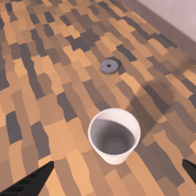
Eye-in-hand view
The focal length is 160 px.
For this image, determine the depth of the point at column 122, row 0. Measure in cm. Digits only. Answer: 98.1
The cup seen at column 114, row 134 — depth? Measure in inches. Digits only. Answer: 11.5
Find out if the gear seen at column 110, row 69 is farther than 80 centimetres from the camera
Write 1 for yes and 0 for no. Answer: 0
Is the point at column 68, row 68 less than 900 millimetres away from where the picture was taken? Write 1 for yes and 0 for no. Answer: 1
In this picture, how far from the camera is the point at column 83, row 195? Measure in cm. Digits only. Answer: 25.5
